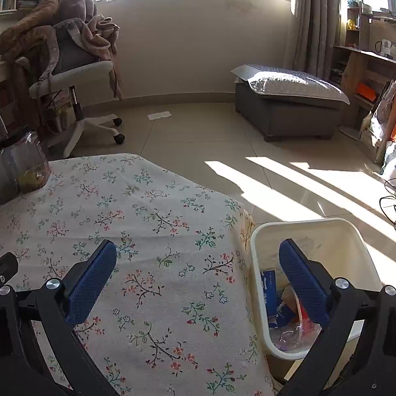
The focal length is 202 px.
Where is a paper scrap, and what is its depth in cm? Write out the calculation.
Location: (160, 115)
Endpoints: (148, 117), (171, 113)
Apparent span = √((171 - 148)² + (117 - 113)²) = 23 px
Real span ≈ 17.1 cm
Depth = focal length · real span / apparent span = 202 · 17.1 / 23 = 150.2 cm
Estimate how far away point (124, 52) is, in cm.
132.4
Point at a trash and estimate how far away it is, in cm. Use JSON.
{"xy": [288, 326], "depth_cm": 30.2}
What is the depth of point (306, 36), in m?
1.06
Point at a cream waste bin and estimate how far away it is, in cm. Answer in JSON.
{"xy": [358, 243], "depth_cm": 26.4}
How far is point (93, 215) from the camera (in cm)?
33.0
